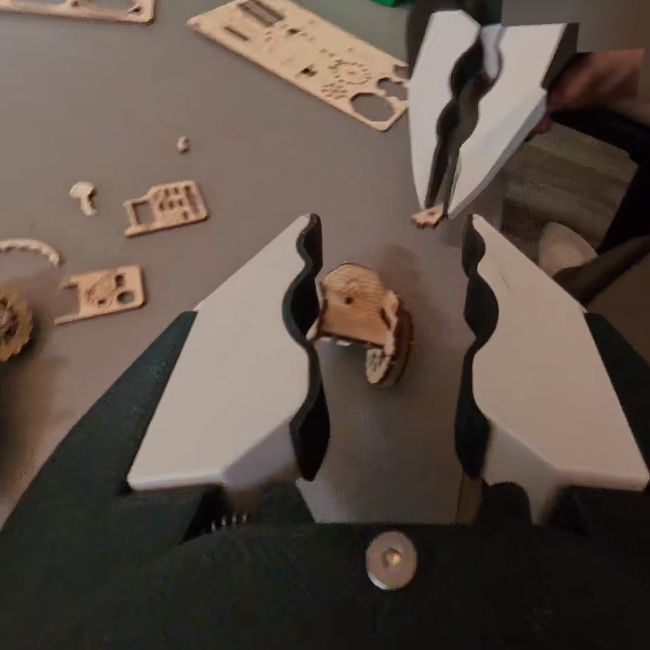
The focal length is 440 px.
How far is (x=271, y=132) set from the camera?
27.6 cm

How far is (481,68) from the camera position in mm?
189

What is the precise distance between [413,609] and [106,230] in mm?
226

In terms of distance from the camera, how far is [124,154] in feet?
0.834

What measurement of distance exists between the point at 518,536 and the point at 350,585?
0.020 meters

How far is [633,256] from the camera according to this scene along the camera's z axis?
0.795ft

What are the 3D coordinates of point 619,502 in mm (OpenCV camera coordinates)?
(40, 24, 58)

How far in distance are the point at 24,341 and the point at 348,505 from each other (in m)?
0.139

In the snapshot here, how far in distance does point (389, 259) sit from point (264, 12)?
247 millimetres

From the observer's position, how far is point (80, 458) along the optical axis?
0.247ft

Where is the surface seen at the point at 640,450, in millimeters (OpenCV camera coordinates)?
(48, 19, 62)

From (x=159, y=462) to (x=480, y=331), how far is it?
0.071m

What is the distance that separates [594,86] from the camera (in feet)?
0.783

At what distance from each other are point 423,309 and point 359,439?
73 millimetres

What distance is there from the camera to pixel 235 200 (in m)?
0.247

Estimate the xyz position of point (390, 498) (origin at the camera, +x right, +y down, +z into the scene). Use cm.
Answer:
(2.8, 6.7, 18.4)

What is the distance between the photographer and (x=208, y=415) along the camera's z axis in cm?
7.8

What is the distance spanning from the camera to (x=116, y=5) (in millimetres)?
321
